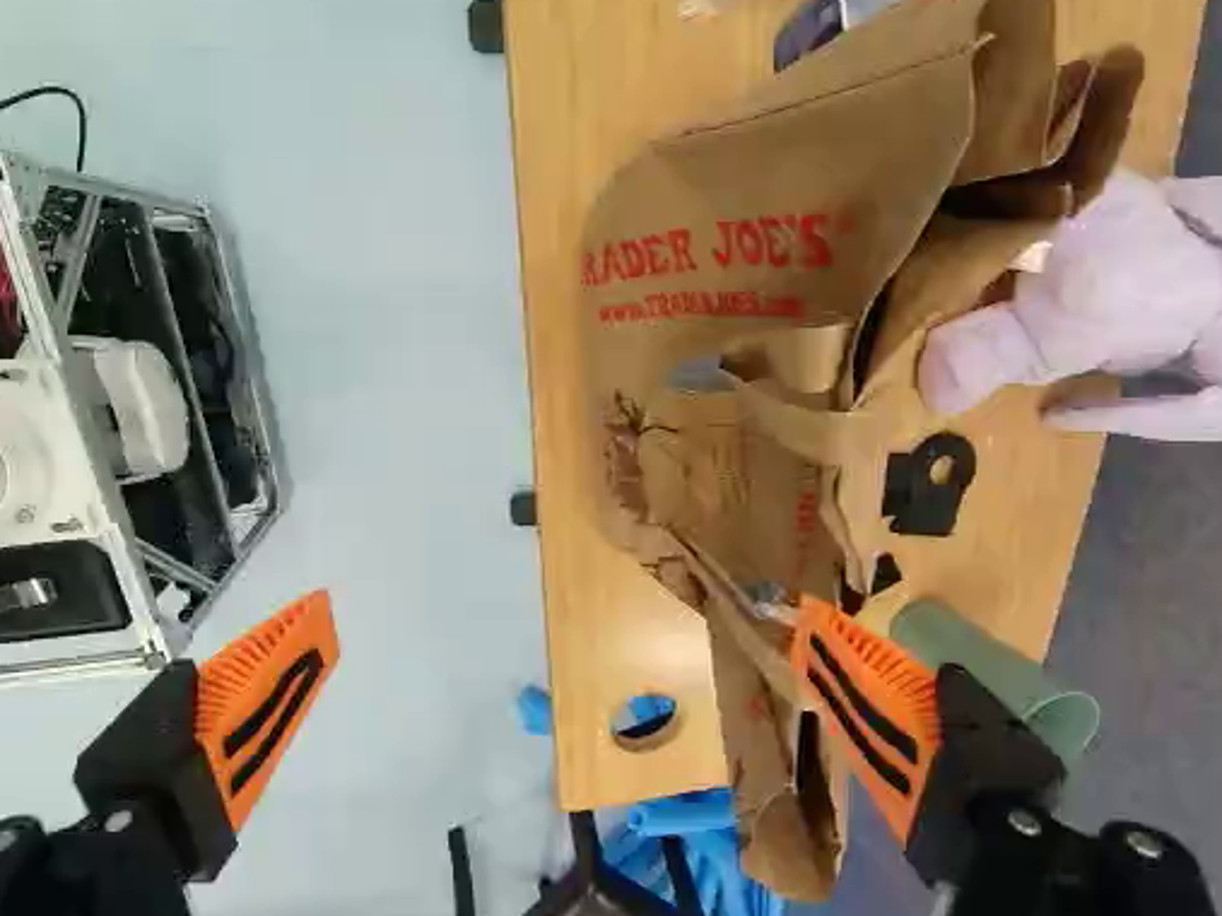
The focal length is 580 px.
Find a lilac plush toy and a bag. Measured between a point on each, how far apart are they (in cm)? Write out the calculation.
Lilac plush toy: at (1179, 273), depth ≈ 40.0 cm
Bag: at (777, 249), depth ≈ 26.4 cm
Offset across the image ≈ 34.9 cm
Depth offset = 40.0 - 26.4 = 13.6 cm
Distance = sqrt(offset across the image^2 + depth offset^2) = sqrt(34.9^2 + 13.6^2) = 37.5 cm
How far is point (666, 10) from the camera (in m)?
0.410
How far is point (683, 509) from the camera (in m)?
0.368
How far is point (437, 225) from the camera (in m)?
1.021
